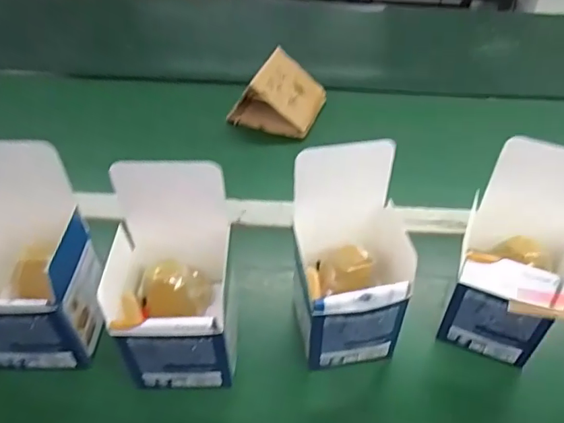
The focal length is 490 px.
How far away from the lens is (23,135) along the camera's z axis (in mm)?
980

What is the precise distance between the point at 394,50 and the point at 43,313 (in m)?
0.764

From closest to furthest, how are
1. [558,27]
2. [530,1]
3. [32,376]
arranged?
[32,376], [558,27], [530,1]

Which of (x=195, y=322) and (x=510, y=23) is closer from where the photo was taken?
(x=195, y=322)

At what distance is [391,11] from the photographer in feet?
3.009

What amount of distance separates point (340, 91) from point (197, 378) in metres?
0.630

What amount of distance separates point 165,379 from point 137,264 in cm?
9.9

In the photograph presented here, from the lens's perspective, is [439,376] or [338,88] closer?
[439,376]

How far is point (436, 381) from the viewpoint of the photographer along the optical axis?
46.3cm

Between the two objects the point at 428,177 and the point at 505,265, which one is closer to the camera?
the point at 505,265

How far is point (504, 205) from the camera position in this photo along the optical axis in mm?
415

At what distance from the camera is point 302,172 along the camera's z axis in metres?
0.378

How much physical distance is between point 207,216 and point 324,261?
10.3 cm

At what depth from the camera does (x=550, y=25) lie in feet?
2.842

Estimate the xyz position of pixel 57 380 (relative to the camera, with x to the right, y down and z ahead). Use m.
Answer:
(-0.198, 0.150, 0.450)

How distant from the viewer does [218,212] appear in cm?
38.3

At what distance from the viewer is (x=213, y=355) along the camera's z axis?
0.387 m

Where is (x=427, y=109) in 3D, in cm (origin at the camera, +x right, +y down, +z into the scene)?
(27.9, -19.5, 91.9)

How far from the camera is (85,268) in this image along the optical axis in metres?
0.429

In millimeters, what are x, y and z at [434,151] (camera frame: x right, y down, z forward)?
(299, -117, 944)

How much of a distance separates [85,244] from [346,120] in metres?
0.596

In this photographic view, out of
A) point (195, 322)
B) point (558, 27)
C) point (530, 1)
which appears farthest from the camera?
point (530, 1)

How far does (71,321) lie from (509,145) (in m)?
0.378
